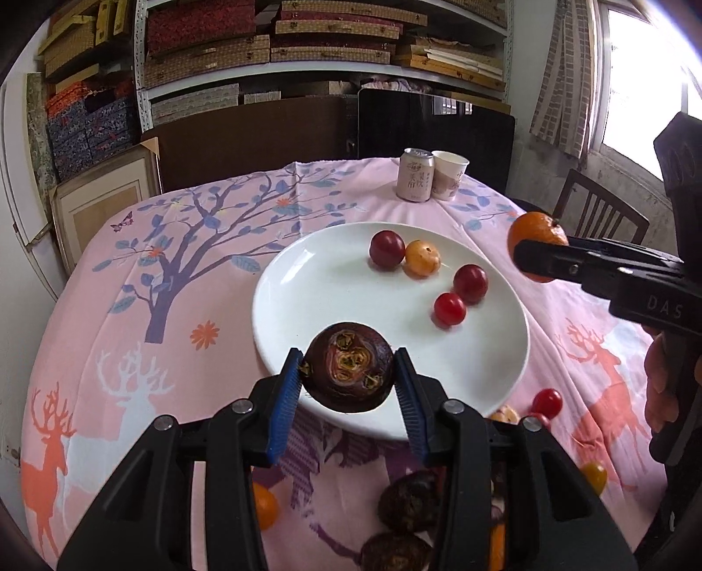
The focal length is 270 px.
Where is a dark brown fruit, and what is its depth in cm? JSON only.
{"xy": [347, 363], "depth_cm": 10.9}
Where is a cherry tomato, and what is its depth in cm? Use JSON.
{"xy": [449, 308], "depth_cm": 23.6}
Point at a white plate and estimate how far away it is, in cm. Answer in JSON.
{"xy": [320, 282], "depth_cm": 28.2}
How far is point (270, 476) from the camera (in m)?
0.151
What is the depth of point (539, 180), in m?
1.206
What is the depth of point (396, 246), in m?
0.289
